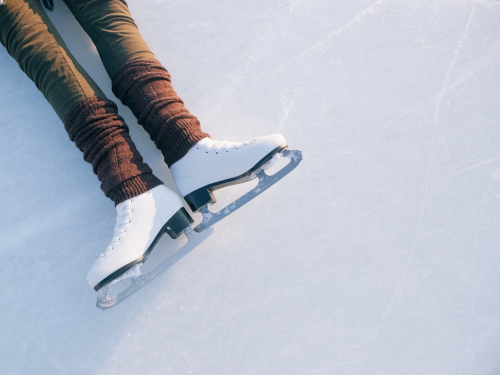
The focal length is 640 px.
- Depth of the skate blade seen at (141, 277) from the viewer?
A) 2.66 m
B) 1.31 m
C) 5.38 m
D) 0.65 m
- B
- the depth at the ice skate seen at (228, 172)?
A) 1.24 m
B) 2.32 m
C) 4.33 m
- A
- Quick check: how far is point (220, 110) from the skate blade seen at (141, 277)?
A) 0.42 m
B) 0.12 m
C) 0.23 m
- A
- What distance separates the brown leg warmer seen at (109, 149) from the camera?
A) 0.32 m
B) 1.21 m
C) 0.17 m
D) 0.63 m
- B
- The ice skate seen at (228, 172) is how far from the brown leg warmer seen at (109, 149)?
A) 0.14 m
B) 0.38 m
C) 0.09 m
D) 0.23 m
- D
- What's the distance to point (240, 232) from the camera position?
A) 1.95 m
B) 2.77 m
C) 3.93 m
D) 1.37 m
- D
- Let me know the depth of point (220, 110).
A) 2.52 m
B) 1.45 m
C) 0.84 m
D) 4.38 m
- B
